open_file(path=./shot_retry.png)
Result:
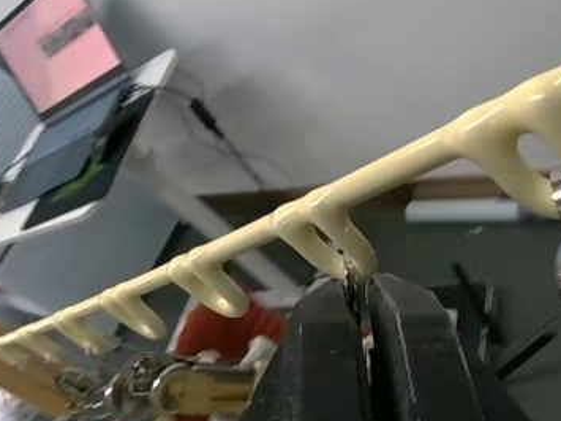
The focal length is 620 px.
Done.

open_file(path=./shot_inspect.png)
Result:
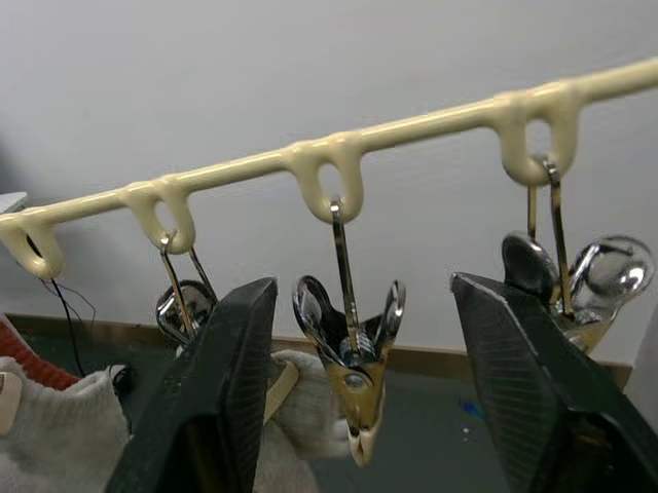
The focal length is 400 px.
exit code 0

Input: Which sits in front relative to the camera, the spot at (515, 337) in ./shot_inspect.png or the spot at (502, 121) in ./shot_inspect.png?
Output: spot at (515, 337) in ./shot_inspect.png
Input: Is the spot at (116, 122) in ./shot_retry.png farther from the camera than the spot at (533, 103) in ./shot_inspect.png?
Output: yes
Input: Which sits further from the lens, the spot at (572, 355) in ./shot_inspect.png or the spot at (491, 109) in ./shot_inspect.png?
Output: spot at (491, 109) in ./shot_inspect.png
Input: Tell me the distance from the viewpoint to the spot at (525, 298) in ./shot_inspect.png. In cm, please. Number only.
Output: 8
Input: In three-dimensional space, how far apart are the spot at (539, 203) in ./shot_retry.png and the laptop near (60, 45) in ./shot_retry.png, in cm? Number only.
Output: 131
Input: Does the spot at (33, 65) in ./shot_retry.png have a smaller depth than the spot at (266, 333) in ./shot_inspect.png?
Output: no
